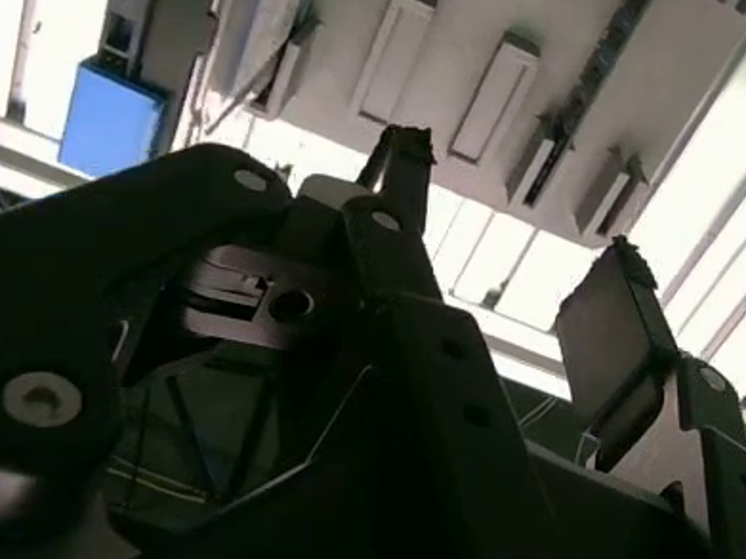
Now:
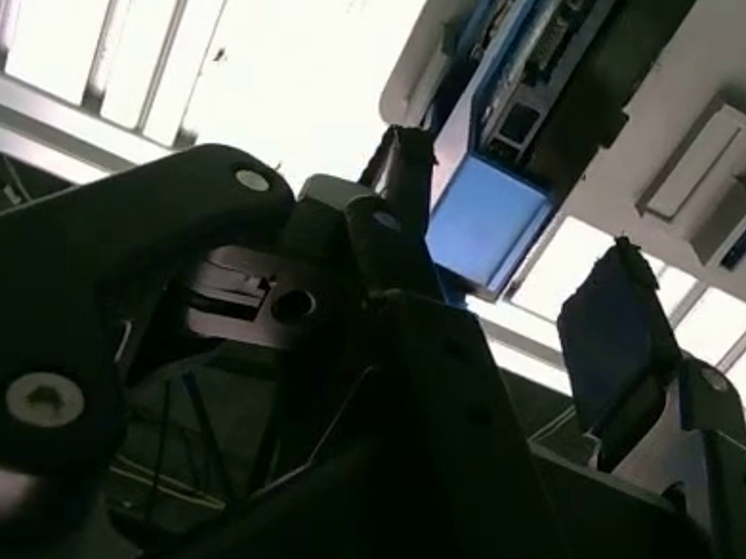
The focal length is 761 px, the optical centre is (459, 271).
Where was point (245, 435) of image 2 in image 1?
[234, 432]
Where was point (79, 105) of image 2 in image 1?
out of view
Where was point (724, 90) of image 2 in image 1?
[508, 33]
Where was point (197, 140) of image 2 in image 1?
[28, 110]
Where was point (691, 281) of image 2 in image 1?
[521, 226]
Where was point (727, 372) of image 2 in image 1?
hidden
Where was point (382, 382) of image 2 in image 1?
on the gripper
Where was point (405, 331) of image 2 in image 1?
on the gripper
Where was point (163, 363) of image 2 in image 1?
on the gripper
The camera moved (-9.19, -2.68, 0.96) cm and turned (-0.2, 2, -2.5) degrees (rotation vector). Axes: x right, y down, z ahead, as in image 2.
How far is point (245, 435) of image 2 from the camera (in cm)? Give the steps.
In image 1: (234, 432)
Lens distortion: small
With the camera's turn undone = (234, 432) rotated by (0.2, -2, 2.5) degrees = (198, 420)
Disparity in x = 198 − 245 = -47 px
Pixels from centre = 198 − 459 = -261 px
Depth = (focal length × move right − pixels from centre × move ahead) / disparity = (761 × (-9.19) − (-261) × 0.96) / (-47) = (-6993.59 − (-250.56)) / (-47) = -6743.03 / (-47) = 143.5 cm
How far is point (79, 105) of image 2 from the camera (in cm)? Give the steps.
In image 1: out of view, so can't triangulate
Depth ≈ 31.8 cm
